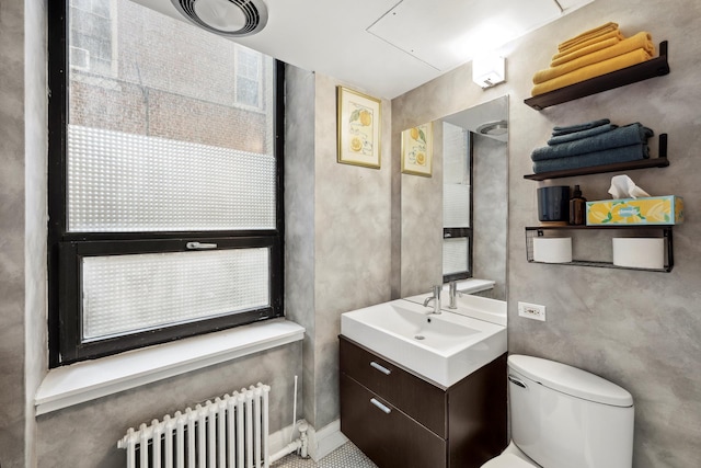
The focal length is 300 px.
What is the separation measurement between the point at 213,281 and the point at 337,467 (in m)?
1.31

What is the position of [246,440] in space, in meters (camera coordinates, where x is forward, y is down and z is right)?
(1.55, 1.07, -0.54)

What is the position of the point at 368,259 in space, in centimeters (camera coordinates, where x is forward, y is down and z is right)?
(206, 17, 12)

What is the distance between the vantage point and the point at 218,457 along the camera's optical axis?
59.9 inches

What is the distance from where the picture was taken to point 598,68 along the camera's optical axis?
1.12m

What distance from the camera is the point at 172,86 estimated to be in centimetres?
162

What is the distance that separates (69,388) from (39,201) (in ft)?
2.48

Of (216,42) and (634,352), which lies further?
(216,42)

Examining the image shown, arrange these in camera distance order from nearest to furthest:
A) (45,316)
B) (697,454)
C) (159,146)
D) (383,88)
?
(697,454) → (45,316) → (159,146) → (383,88)

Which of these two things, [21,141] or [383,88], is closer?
[21,141]

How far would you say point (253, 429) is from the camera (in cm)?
162

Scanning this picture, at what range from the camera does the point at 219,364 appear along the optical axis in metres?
1.61

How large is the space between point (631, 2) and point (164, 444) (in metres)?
2.67

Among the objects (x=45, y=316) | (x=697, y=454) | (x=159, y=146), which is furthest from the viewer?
(x=159, y=146)

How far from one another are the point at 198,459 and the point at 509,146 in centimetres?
215

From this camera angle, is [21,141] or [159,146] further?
[159,146]

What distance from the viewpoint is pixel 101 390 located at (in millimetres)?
1253

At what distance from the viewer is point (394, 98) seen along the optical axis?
7.10ft

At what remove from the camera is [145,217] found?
5.05 ft

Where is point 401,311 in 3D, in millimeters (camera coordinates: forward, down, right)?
(1949, 506, 332)

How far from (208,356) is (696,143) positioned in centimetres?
214

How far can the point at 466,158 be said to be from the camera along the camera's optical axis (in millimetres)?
1739

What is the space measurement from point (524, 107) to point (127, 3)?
6.70 ft
